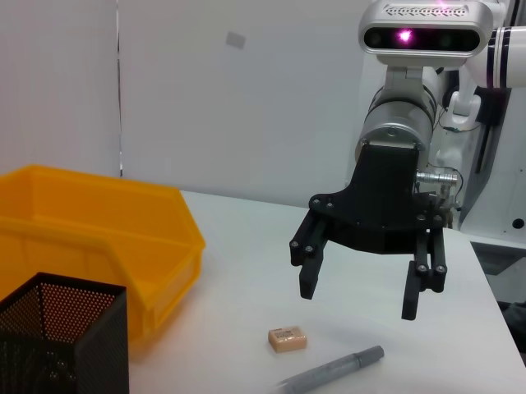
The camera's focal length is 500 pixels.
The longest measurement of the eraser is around 3.6 centimeters.
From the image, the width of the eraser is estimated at 2.3 centimeters.
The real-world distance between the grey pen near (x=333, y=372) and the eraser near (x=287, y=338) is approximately 5.6 centimeters.
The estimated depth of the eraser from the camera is 48.2 centimeters.
